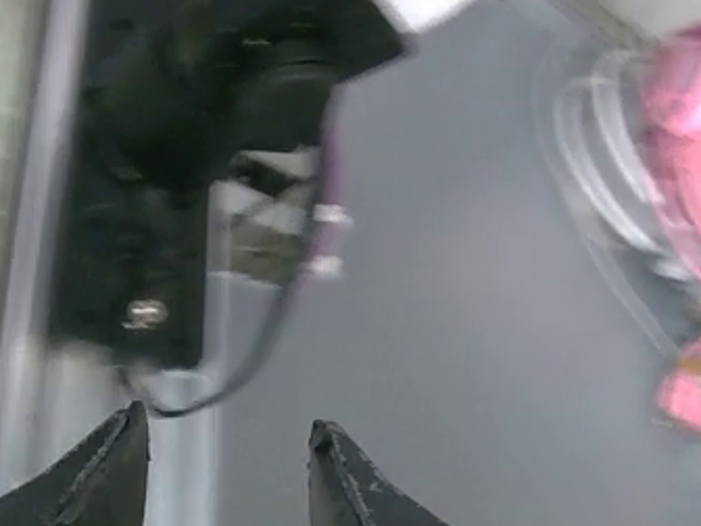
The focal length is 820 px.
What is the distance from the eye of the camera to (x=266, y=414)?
0.349 meters

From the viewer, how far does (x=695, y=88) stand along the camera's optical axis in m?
0.554

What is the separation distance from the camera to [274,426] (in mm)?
350

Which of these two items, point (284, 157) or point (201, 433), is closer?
point (201, 433)

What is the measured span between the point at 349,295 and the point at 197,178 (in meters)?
0.116

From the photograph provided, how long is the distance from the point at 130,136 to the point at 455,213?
9.27 inches

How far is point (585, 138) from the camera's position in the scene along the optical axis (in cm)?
60.7

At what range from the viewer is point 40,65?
0.334 m

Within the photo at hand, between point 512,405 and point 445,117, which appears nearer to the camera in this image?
point 512,405

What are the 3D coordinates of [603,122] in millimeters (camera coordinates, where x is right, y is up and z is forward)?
(172, 95, 592)

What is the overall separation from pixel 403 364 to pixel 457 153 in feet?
0.527

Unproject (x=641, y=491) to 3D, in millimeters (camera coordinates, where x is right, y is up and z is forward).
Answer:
(183, -145, 526)

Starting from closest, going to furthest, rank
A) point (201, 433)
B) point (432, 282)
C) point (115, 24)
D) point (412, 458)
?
point (201, 433), point (115, 24), point (412, 458), point (432, 282)

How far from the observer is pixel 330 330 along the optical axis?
0.394 meters

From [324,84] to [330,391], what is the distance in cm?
17.1

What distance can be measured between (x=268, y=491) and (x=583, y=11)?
547 millimetres

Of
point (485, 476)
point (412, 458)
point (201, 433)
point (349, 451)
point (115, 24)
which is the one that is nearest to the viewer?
point (349, 451)

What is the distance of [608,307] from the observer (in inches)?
22.75

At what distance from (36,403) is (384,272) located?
0.208 metres

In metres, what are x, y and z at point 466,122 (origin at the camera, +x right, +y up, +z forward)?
(0.072, 0.089, 0.541)

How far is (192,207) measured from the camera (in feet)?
1.135

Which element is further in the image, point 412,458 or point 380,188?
point 380,188

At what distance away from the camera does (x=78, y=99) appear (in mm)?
333
